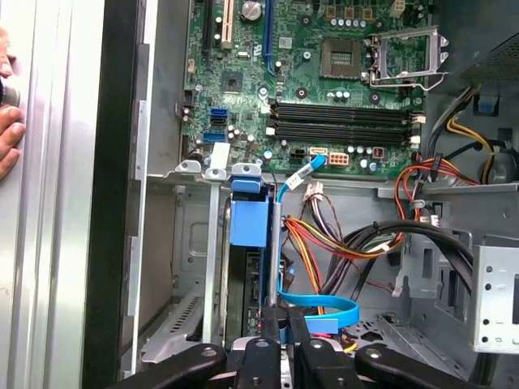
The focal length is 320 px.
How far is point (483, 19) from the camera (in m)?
0.256
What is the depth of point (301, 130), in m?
0.326
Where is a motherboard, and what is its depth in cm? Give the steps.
Location: (280, 87)
Edges: (186, 75), (422, 91)
Size in pixels = √((422 - 186)² + (91 - 75)²) = 237 px
Real size ≈ 24.5 cm
Distance from the camera = focal length × real size / size in pixels = 320 × 24.5 / 237 = 33.1 cm
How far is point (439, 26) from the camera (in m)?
0.320
